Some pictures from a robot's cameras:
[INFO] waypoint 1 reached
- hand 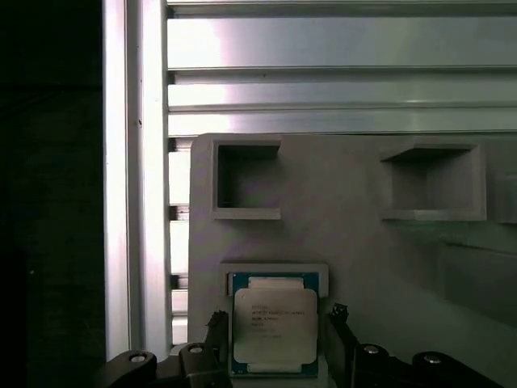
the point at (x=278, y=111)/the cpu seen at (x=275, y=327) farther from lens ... the point at (x=278, y=111)
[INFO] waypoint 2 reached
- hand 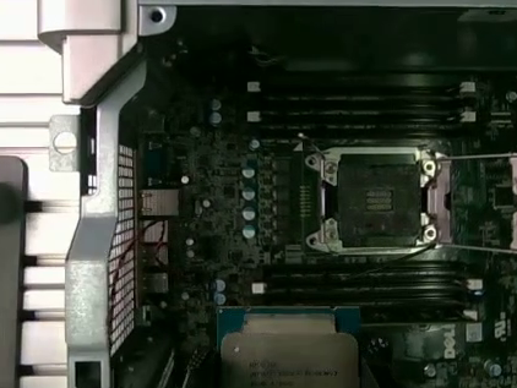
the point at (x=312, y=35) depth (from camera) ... 248mm
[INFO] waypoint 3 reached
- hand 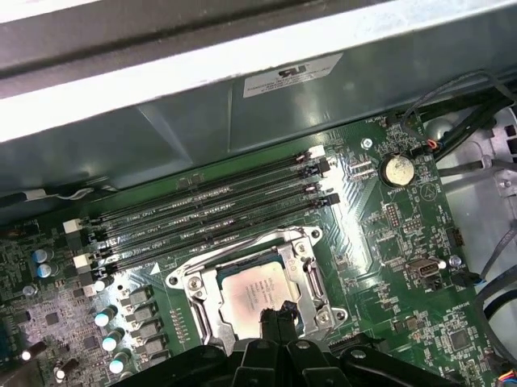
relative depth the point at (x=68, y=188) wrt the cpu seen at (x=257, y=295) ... -28mm
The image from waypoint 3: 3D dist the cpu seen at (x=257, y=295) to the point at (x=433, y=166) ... 149mm
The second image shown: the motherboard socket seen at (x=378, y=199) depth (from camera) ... 342mm
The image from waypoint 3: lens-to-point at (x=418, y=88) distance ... 175mm
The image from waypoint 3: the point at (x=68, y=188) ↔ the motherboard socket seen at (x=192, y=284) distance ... 88mm
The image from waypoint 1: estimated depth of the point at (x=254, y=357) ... 162mm
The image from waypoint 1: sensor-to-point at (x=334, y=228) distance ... 181mm
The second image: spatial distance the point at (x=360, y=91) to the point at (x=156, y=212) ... 164mm
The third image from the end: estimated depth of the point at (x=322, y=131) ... 189mm
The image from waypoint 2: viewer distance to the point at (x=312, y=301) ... 337mm
